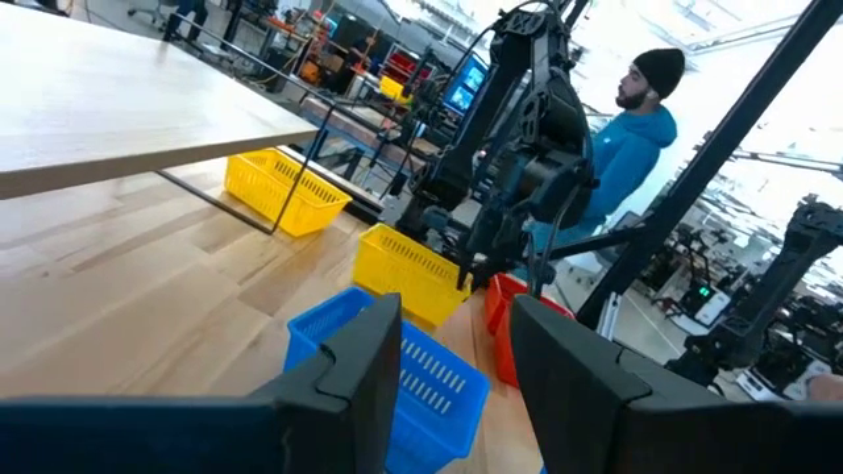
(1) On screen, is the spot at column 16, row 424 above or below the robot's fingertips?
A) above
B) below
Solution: B
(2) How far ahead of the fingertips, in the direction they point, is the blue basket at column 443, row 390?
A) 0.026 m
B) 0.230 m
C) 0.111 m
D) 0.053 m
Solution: B
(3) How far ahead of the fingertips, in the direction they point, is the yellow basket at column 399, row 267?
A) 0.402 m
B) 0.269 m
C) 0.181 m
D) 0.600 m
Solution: A
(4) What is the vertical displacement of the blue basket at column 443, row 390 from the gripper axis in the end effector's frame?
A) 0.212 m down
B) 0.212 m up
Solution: A
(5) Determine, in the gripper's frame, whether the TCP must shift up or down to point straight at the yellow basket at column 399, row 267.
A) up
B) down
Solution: B
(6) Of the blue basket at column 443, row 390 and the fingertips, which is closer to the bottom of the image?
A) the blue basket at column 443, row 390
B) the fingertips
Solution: A
